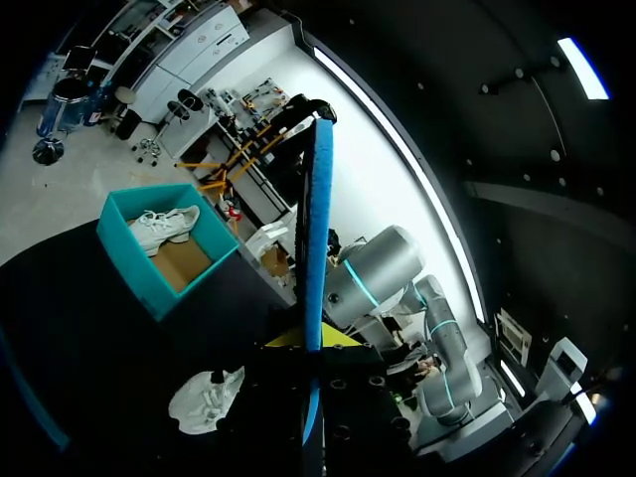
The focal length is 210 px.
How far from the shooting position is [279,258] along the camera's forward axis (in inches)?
114.60

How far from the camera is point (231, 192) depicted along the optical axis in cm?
223.9

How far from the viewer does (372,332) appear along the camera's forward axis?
3.781 meters

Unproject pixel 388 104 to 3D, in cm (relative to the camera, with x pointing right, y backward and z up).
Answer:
(98.0, -229.4, 189.6)

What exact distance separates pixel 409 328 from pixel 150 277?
170.13 inches

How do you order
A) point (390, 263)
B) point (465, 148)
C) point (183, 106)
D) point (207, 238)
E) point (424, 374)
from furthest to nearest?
point (424, 374)
point (465, 148)
point (183, 106)
point (207, 238)
point (390, 263)

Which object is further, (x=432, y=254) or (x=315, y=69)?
(x=432, y=254)

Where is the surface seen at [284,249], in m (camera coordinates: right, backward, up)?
(-0.503, -3.324, -0.100)

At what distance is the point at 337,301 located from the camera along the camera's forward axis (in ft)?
1.039

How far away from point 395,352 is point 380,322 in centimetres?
60.4

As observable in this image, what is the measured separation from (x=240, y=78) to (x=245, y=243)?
2.732m

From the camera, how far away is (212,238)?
68.3cm

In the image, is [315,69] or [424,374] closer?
[315,69]

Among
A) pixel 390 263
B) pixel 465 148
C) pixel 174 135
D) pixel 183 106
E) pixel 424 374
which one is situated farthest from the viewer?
pixel 424 374

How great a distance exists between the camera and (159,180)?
1708mm

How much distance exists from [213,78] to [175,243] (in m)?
2.964

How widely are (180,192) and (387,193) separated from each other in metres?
2.946

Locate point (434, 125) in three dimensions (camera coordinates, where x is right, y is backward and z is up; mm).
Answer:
(1672, -2278, 1665)

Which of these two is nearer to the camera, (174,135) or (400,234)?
(400,234)

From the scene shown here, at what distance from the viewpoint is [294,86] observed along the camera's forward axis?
2603 mm

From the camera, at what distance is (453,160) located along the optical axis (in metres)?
2.405

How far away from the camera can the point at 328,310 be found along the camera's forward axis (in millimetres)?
320

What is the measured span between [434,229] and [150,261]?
368.2 cm
